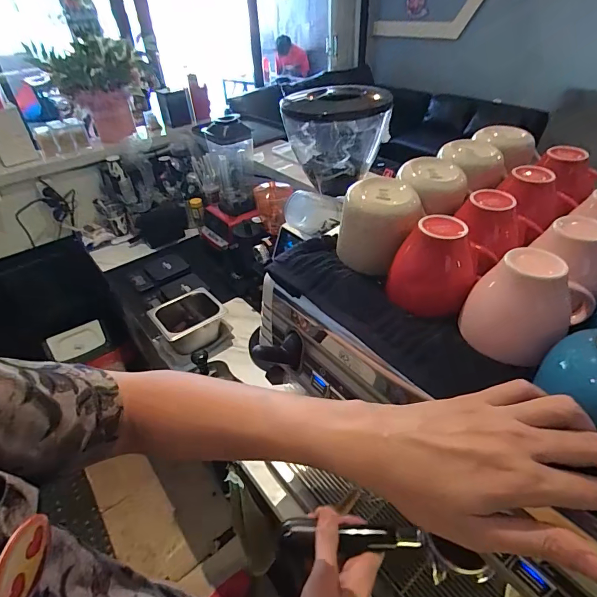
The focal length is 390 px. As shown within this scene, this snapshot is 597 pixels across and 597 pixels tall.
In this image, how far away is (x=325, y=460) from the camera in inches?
10.66

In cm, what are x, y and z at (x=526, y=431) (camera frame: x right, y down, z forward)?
(14.6, 8.5, 24.8)

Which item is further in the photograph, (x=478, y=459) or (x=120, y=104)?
(x=120, y=104)

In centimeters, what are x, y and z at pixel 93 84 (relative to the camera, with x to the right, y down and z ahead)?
(-75.5, -78.6, 142.1)

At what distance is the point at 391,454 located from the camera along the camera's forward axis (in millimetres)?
252

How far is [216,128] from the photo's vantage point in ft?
3.88

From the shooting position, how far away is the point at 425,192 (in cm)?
43.3

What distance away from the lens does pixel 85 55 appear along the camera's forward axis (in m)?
1.36

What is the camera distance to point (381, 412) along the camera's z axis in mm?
279

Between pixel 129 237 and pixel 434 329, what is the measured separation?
1392mm

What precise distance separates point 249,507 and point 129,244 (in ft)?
3.42

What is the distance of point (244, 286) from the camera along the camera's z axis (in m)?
1.22

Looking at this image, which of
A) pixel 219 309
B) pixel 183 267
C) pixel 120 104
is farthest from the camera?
pixel 120 104

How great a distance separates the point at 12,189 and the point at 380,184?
1444 mm

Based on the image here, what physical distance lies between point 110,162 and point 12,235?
43.5cm

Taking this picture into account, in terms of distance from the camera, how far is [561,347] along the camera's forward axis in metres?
0.30

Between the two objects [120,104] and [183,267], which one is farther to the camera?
[120,104]

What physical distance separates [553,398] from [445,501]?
100 millimetres

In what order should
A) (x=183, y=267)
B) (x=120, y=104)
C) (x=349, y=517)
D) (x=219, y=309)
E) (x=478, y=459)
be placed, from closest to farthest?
(x=478, y=459) < (x=349, y=517) < (x=219, y=309) < (x=183, y=267) < (x=120, y=104)

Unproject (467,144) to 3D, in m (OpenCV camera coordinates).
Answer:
(0.223, -0.203, 0.511)

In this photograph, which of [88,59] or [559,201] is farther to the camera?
[88,59]

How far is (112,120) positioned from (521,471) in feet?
5.61

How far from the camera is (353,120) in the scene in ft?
2.31
